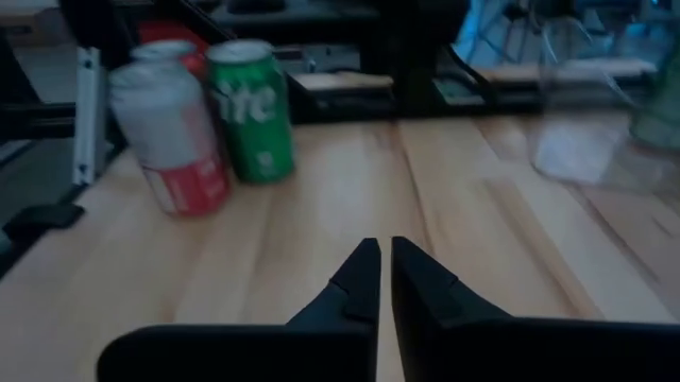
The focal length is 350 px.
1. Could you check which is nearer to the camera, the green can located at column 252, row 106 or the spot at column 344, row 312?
The spot at column 344, row 312
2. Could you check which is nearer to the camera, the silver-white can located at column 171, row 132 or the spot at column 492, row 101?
The silver-white can located at column 171, row 132
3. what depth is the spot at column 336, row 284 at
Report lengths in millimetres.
73 mm
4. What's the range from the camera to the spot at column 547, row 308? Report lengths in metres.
0.222 m
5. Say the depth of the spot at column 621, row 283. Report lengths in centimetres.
23.4 cm
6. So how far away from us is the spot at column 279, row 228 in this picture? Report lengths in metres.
0.295 m
